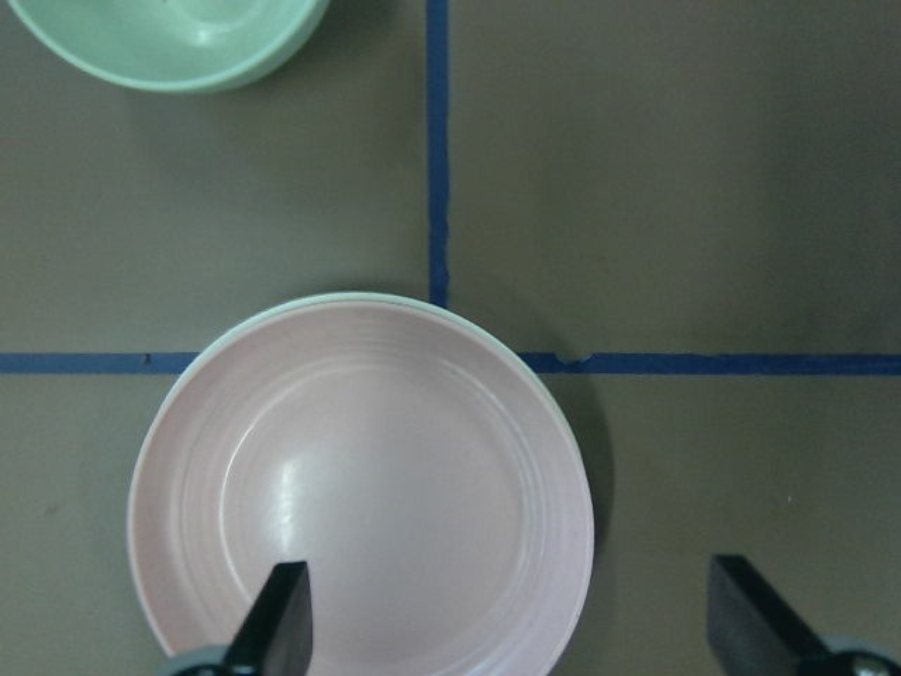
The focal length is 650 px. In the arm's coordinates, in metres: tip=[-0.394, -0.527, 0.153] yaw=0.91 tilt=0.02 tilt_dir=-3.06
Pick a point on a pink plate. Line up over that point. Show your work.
Pink plate: pixel (358, 435)
Where the gripper would land: (485, 430)
Gap right in the image ~ -0.062 m
Gap up in the image ~ -0.004 m
Image right, in the arm's axes = (cos(yaw), sin(yaw)) = (cos(0.91), sin(0.91)) = (0.614, 0.790)
Image up, in the arm's axes = (-sin(yaw), cos(yaw)) = (-0.790, 0.614)
Move = gap right * image right + gap up * image up = -0.062 * (0.614, 0.790) + (-0.004) * (-0.790, 0.614) = (-0.035, -0.051) m
New position = tip + move = (-0.394, -0.527) + (-0.035, -0.051) = (-0.429, -0.578) m
Distance to move = sqrt((-0.035)**2 + (-0.051)**2) = 0.062 m
Lined up already (within 0.02 m)? 0.062 >= 0.02, so no
